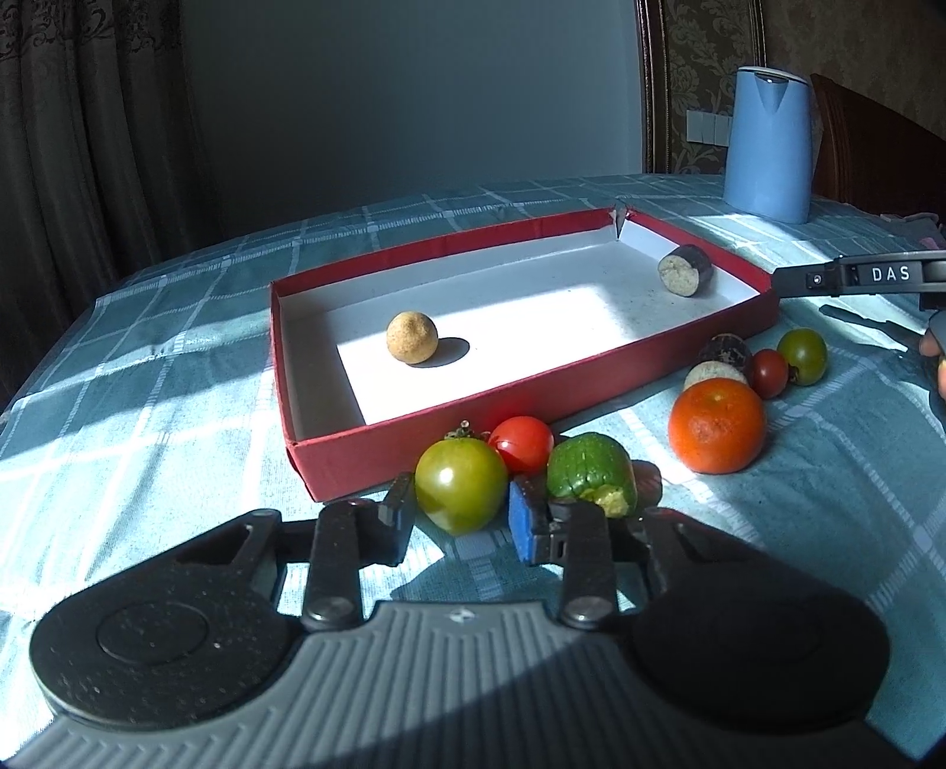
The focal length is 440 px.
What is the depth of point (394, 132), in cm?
104.6
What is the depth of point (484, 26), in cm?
87.3
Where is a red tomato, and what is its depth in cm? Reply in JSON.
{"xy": [770, 367], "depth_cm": 18.9}
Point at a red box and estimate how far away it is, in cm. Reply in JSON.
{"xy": [566, 319], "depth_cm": 28.0}
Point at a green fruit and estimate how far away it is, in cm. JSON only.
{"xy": [589, 465], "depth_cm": 14.1}
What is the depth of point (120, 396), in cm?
24.8
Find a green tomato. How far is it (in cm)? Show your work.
Location: (461, 479)
Edge pixels: (427, 449), (493, 516)
Apparent span = sqrt((493 - 427)^2 + (516 - 449)^2) = 94 px
True span: about 3.2 cm
Distance = focal length * true span / apparent span = 440 * 3.2 / 94 = 15.0 cm
